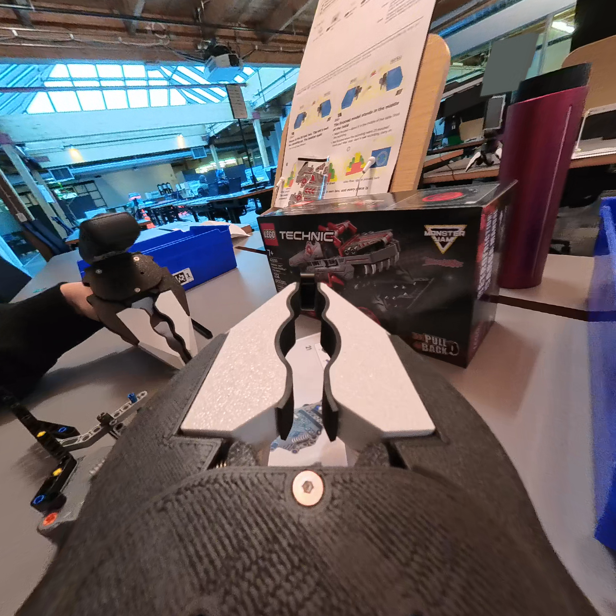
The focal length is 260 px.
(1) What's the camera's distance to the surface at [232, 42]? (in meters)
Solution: Approx. 4.667 meters
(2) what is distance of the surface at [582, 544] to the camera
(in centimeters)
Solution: Approx. 12.5 centimeters
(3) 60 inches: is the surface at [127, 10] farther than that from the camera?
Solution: Yes
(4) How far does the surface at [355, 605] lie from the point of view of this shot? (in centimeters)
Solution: Approx. 3.7 centimeters
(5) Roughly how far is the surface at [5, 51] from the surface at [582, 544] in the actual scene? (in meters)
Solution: Approx. 6.256 meters
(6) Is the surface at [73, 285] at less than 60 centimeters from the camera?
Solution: Yes
